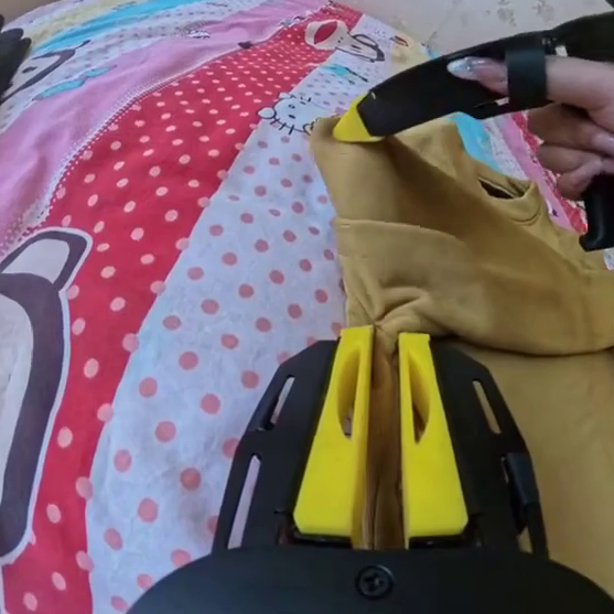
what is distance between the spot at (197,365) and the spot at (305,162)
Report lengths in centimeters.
18.6 centimeters.
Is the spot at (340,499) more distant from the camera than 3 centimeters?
Yes.
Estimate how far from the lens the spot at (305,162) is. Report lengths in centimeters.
24.9 centimeters.
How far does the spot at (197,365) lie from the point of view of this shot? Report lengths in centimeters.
14.5 centimeters.
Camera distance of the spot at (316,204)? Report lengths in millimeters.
226 millimeters.
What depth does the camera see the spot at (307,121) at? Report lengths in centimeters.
28.5 centimeters.
